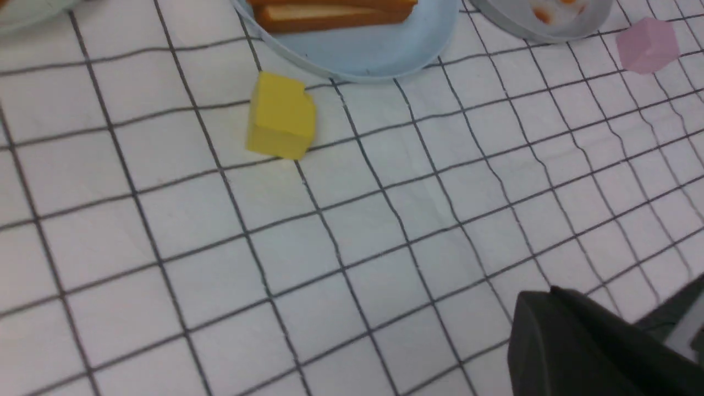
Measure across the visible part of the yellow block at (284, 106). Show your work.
True size ≈ 4.7 cm
Endpoints: (275, 156), (290, 79)
Apparent size = √((290 − 275)² + (156 − 79)²) = 78 px
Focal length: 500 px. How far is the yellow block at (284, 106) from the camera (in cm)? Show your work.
Distance from the camera = focal length × true size / apparent size = 500 × 4.7 / 78 = 30.1 cm
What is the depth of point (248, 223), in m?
0.295
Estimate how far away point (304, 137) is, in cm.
28.9
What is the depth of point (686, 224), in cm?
42.8
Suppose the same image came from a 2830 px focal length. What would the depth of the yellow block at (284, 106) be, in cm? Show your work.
Distance from the camera = focal length × true size / apparent size = 2830 × 4.7 / 78 = 170.5 cm
